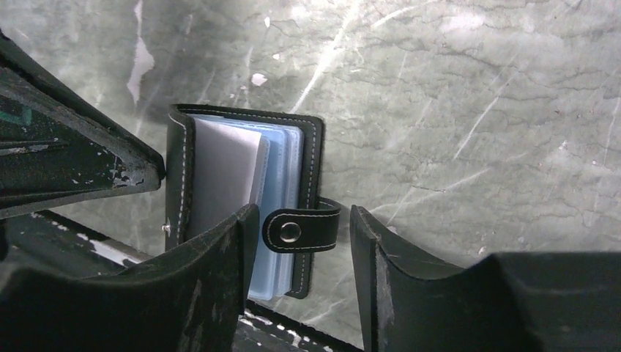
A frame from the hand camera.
**How far does the spot at (360,110) sit from the spot at (122,23)? Answer in centimetres. Reply in plain English.**
From the spot at (122,23) to the spot at (360,110) it is 15.6 centimetres.

**I need to know if the spot at (360,110) is closer than 7.4 centimetres to the camera. Return a boolean.**
false

**How do the spot at (309,215) and the spot at (122,23) compare, which is closer to the camera? Reply in plain English.**
Out of the spot at (309,215) and the spot at (122,23), closest to the camera is the spot at (309,215).

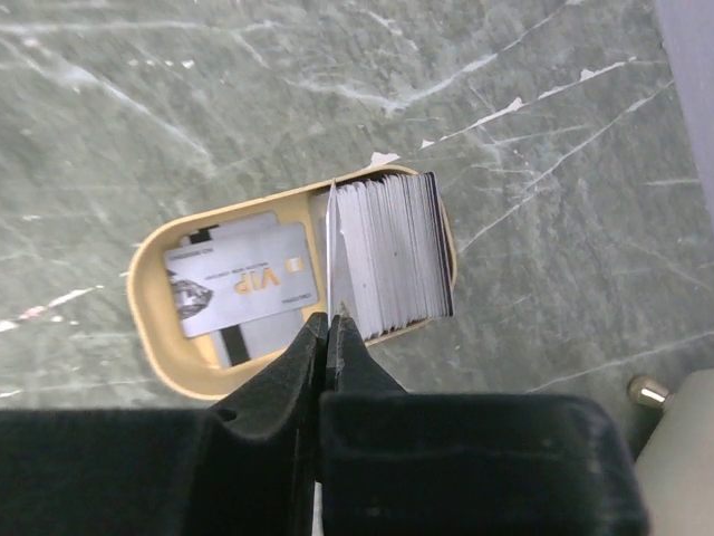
**How far does the spot at (264,219) sit from the spot at (289,510)? Answer in centimetres. Reply in plain English.**
From the spot at (289,510) to the spot at (264,219) it is 25.6 centimetres.

**I need to know if the spot at (431,130) is closer than 50 centimetres to the camera. Return a boolean.**
true

**How do the spot at (409,201) and the spot at (346,94) compare, which is closer to the camera? Reply in plain English.**
Out of the spot at (409,201) and the spot at (346,94), closest to the camera is the spot at (409,201).

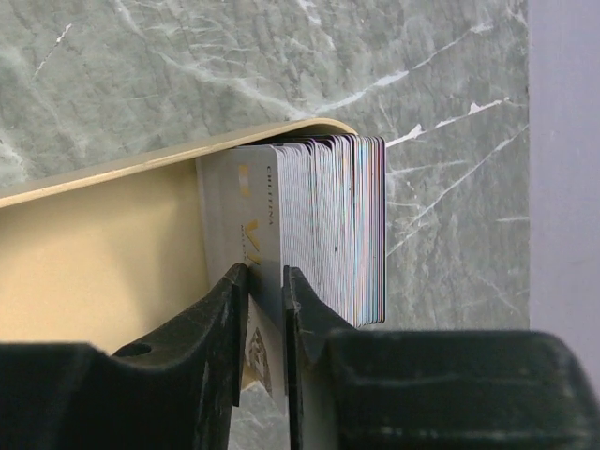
**How far does the spot at (316,275) sit from the spot at (97,148)? Answer in centimetres. Reply in plain English.**
From the spot at (97,148) to the spot at (316,275) it is 10.0 centimetres.

**I need to know if the spot at (188,189) is closer than 30 centimetres to the camera. Return a boolean.**
true

**How do the spot at (15,99) and the spot at (448,214) compare, which is closer to the camera? Reply in plain English.**
Out of the spot at (15,99) and the spot at (448,214), closest to the camera is the spot at (15,99).

